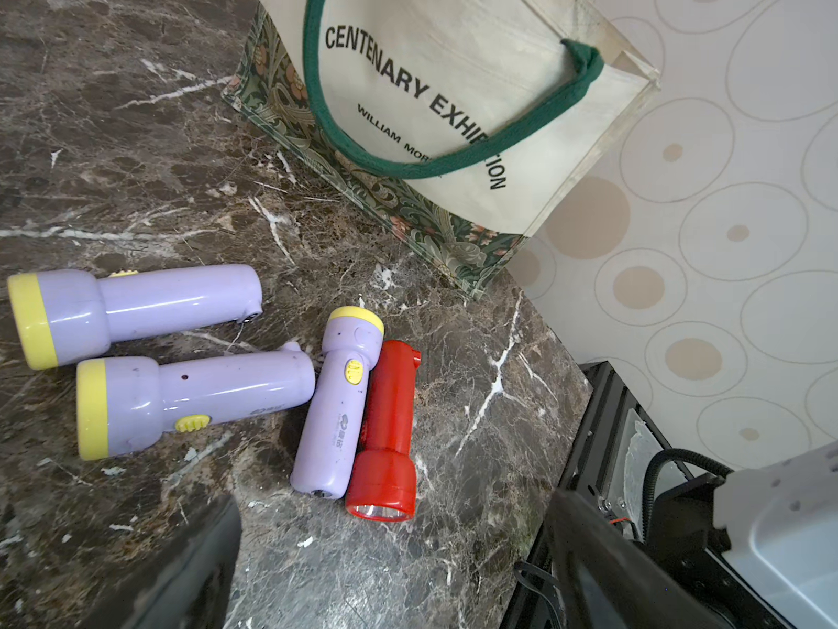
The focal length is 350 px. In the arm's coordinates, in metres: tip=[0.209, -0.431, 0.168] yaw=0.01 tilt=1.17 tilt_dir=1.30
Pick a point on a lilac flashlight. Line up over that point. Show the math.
Lilac flashlight: at (354, 331)
Where the gripper would land: (248, 549)
Offset right in the image ≈ 0.035 m
Offset up in the image ≈ 0.125 m
Image right, in the arm's axes = (cos(yaw), sin(yaw)) = (cos(0.01), sin(0.01)) = (1.000, 0.010)
Image up, in the arm's axes = (-sin(yaw), cos(yaw)) = (-0.010, 1.000)
Move = offset right × image right + offset up × image up = 0.035 × (1.000, 0.010) + 0.125 × (-0.010, 1.000) = (0.034, 0.125) m
Goal = tip + move = (0.209, -0.431) + (0.034, 0.125) = (0.243, -0.306) m
Distance to move = √(0.034² + 0.125²) = 0.130 m
Lined up to begin with (within 0.02 m)? 0.130 ≥ 0.02, so no
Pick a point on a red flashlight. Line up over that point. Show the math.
Red flashlight: at (382, 486)
Where the gripper would land: (248, 549)
Offset right in the image ≈ 0.063 m
Offset up in the image ≈ 0.030 m
Image right, in the arm's axes = (cos(yaw), sin(yaw)) = (cos(0.01), sin(0.01)) = (1.000, 0.010)
Image up, in the arm's axes = (-sin(yaw), cos(yaw)) = (-0.010, 1.000)
Move = offset right × image right + offset up × image up = 0.063 × (1.000, 0.010) + 0.030 × (-0.010, 1.000) = (0.063, 0.031) m
Goal = tip + move = (0.209, -0.431) + (0.063, 0.031) = (0.272, -0.400) m
Distance to move = √(0.063² + 0.031²) = 0.070 m
Lined up to begin with (within 0.02 m)? 0.070 ≥ 0.02, so no
